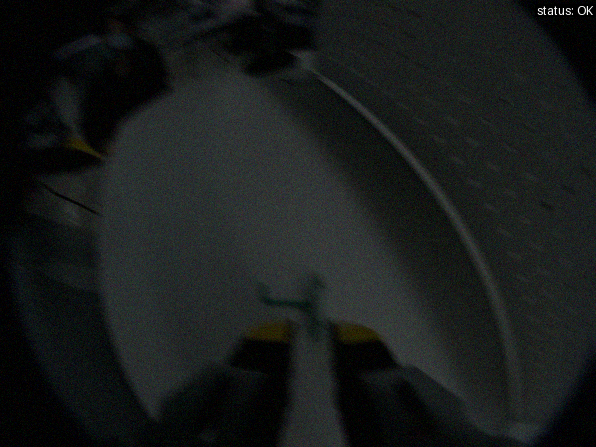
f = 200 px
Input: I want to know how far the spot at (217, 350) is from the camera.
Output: Along the camera's viewing axis, the spot at (217, 350) is 11.3 cm out.
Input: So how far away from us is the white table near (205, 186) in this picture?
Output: The estimated depth of the white table near (205, 186) from the camera is 16.5 cm.
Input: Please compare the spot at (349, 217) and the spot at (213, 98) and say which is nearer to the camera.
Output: Of the spot at (349, 217) and the spot at (213, 98), nearest the camera position is the spot at (349, 217).
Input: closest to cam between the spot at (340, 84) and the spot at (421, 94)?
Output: Comparing the spot at (340, 84) and the spot at (421, 94), the smaller distance from the camera belongs to the spot at (421, 94).
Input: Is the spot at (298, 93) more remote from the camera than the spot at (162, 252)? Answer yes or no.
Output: Yes.
